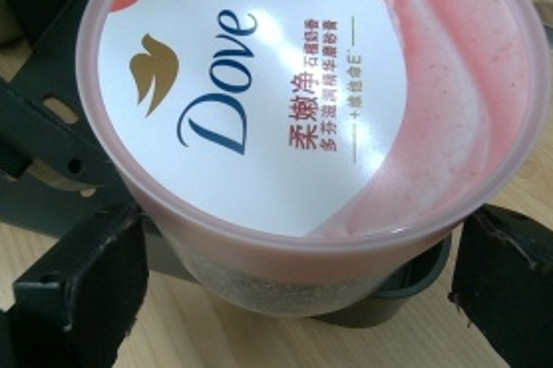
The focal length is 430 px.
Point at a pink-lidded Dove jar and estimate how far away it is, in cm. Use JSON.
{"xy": [315, 102], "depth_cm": 7.1}
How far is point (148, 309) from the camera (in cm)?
17.6
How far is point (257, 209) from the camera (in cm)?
6.3
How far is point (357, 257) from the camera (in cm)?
6.3
